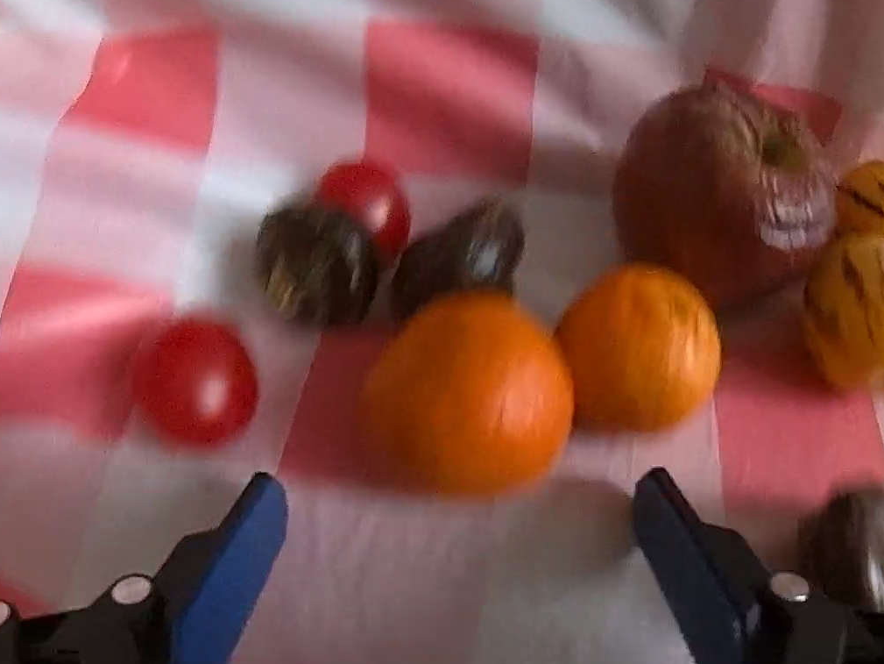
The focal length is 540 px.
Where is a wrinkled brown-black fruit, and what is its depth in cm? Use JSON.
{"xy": [476, 252], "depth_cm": 13.6}
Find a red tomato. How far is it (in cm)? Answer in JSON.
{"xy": [194, 378], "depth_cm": 12.2}
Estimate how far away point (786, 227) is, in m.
0.118
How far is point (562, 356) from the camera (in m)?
0.123
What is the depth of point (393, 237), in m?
0.160
